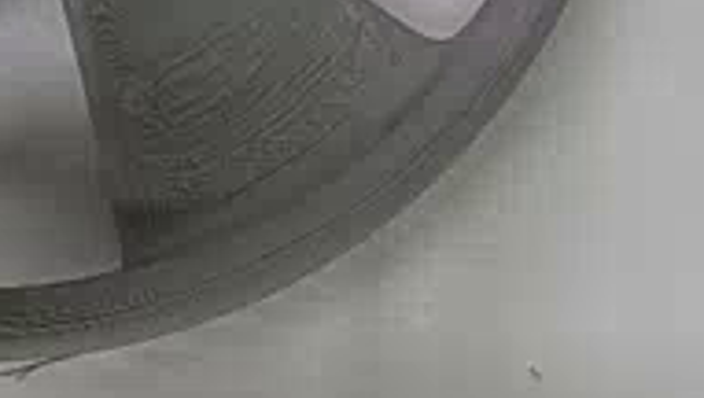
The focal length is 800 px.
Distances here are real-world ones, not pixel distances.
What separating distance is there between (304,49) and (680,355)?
0.430 ft

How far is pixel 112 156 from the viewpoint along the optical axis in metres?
0.20

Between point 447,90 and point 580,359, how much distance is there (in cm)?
8.9

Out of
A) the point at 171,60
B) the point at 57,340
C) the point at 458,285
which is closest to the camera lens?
the point at 57,340

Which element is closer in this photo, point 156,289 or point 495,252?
point 156,289

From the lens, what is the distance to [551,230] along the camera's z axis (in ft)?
0.74

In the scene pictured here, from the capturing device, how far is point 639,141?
0.765 ft

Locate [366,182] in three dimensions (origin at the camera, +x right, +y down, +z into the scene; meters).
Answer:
(0.002, -0.003, 0.173)

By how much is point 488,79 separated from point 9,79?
4.75 inches

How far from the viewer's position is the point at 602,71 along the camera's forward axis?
0.23 meters

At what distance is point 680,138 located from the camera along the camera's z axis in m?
0.23

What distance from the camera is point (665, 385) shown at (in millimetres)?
228

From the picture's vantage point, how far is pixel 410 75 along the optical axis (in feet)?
0.67

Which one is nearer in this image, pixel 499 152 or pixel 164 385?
pixel 164 385

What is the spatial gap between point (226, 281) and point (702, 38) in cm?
15.5

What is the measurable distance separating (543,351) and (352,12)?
0.340 feet

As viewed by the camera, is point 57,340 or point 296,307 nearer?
point 57,340

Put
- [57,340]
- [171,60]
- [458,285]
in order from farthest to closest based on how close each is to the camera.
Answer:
[458,285], [171,60], [57,340]

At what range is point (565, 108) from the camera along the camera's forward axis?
0.756 feet

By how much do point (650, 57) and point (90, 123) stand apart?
15.3 cm

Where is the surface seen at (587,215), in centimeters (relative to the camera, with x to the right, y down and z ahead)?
(6.3, 0.5, 22.9)

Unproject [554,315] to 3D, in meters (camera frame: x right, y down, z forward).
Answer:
(0.054, 0.032, 0.225)

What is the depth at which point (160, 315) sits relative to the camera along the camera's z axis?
0.16m
